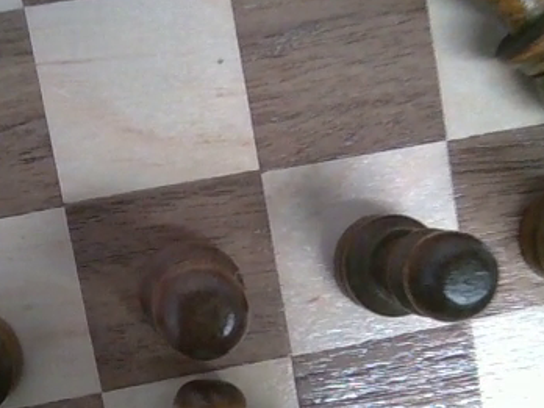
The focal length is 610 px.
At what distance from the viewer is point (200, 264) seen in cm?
7.2

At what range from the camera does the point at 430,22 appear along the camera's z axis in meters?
0.103

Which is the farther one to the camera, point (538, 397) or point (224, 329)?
point (538, 397)

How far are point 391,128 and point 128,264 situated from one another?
46 millimetres

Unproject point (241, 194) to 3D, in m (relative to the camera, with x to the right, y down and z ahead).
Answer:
(-0.005, -0.001, 0.096)

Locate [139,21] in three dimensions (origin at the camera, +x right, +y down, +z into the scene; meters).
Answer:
(-0.020, -0.027, 0.094)

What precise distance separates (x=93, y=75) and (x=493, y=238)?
2.71 inches

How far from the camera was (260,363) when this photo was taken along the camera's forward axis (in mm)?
96

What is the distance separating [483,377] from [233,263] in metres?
0.048

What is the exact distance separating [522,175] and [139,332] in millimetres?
67

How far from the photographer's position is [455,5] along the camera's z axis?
0.103m

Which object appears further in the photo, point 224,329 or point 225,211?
point 225,211

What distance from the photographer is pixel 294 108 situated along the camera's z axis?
0.098m

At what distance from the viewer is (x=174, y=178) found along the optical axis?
0.094 meters

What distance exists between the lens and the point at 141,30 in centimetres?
9.4

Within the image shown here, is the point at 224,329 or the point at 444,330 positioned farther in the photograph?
the point at 444,330

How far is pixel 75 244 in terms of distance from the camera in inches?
3.59

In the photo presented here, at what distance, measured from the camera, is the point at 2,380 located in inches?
3.20

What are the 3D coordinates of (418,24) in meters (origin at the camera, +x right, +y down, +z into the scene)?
(0.023, -0.028, 0.102)

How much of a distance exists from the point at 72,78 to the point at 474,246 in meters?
0.061
